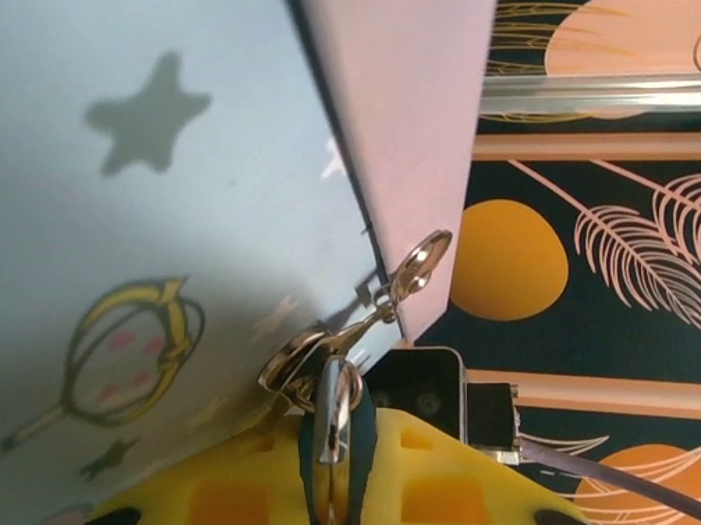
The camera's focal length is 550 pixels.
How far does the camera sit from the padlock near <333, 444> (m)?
Maybe 0.067 m.
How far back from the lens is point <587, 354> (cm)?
It's about 73.1 cm away.
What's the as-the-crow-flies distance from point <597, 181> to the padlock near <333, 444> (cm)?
It comes to 81.9 cm.
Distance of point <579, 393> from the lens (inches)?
I'd say 28.3 in.
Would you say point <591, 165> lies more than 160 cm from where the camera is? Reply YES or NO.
NO.
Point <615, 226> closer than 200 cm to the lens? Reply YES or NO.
YES.
